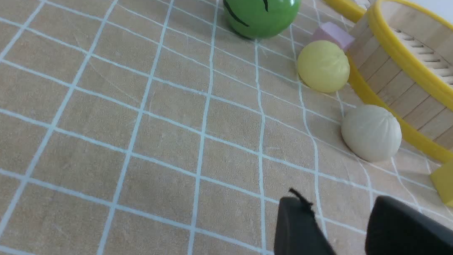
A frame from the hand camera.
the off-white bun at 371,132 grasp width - 0.054 m
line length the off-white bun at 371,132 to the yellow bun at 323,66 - 0.077 m
